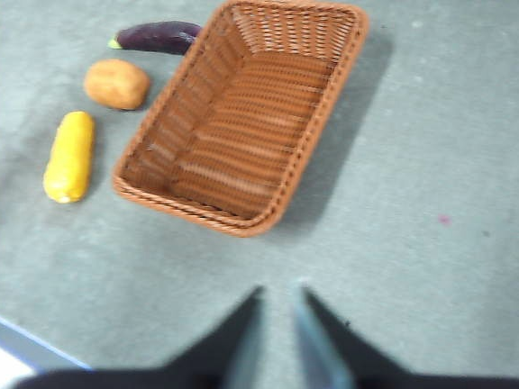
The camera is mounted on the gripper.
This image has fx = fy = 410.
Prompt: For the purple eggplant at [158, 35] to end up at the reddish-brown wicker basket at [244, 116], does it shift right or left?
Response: Right

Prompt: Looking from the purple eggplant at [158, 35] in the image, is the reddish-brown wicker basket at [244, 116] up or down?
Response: Down

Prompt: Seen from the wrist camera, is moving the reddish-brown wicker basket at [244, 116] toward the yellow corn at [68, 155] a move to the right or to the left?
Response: Left

